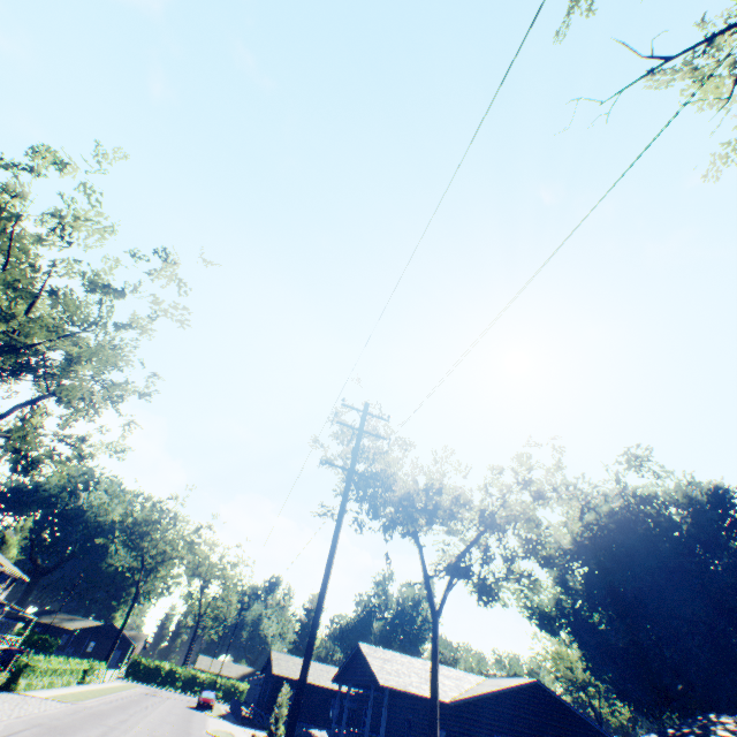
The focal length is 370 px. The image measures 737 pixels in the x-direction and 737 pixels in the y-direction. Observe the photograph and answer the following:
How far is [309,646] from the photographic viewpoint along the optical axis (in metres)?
9.50

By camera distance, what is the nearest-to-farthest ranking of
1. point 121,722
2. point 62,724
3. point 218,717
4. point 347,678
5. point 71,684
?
point 62,724
point 121,722
point 347,678
point 71,684
point 218,717

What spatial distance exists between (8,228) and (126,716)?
102 ft

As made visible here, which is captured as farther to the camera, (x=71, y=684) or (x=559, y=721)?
(x=71, y=684)

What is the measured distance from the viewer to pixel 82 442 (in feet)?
82.9

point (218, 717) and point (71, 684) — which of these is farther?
point (218, 717)

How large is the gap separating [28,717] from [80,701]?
10716 mm

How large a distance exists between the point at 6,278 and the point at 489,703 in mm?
36124

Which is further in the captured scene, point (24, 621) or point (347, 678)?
point (24, 621)

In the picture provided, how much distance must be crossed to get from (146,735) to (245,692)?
57.9m

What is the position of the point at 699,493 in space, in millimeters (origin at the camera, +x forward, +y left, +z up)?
(34750, -31221, -11782)

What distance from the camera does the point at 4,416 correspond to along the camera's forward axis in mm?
20016

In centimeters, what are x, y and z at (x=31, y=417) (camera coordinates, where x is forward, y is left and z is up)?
(2214, 2024, -294)

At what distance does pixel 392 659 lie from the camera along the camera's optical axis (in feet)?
83.6

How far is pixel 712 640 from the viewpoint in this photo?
31.3 m

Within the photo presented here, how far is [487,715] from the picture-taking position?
22422 mm

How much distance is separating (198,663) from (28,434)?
3211 inches

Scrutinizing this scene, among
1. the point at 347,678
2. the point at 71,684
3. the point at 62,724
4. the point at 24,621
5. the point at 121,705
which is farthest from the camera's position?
the point at 24,621

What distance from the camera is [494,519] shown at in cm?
2066

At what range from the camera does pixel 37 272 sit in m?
20.0

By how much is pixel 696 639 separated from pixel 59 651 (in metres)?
96.6

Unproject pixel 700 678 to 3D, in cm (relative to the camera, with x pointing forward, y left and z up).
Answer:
(3011, -2715, -2536)

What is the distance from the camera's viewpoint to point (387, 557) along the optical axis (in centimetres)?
2194
